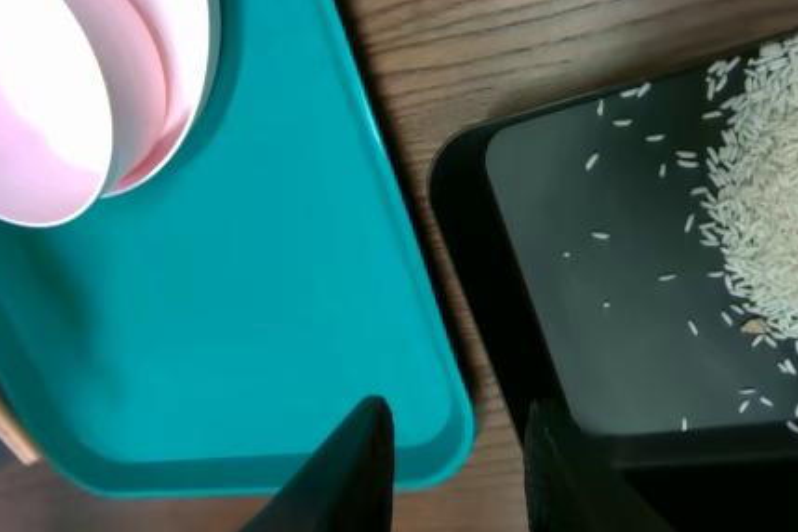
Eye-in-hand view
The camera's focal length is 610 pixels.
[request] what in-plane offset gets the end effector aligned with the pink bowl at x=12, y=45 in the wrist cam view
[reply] 21.3 centimetres left, 2.4 centimetres up.
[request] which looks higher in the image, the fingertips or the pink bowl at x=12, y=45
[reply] The pink bowl at x=12, y=45.
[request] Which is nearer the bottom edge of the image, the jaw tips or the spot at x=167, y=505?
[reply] The spot at x=167, y=505.
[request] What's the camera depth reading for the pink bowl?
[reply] Approximately 28.5 centimetres.
